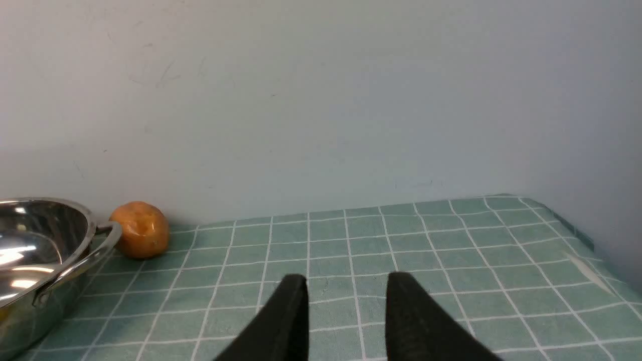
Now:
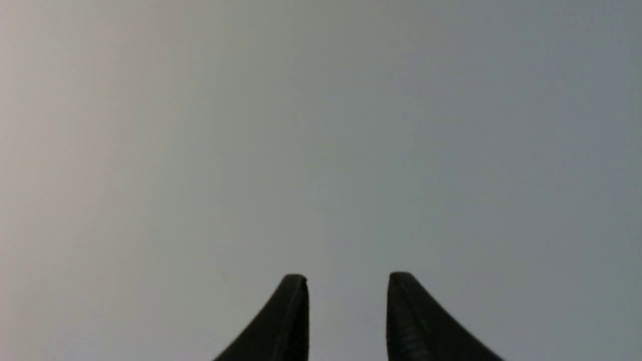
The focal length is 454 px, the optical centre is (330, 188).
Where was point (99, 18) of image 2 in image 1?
out of view
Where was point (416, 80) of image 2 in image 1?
out of view
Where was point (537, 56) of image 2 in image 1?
out of view
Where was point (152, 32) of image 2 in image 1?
out of view
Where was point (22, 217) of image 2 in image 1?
out of view
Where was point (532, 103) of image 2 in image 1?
out of view
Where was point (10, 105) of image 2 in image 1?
out of view
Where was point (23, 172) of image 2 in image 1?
out of view
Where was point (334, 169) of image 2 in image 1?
out of view
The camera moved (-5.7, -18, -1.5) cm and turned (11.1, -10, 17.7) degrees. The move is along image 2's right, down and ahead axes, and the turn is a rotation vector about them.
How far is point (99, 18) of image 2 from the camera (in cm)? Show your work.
Same point in image 1: out of view, so can't triangulate
Estimated depth ≈ 36.5 cm
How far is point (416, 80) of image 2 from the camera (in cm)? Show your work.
Same point in image 1: out of view, so can't triangulate
Estimated depth ≈ 36.5 cm
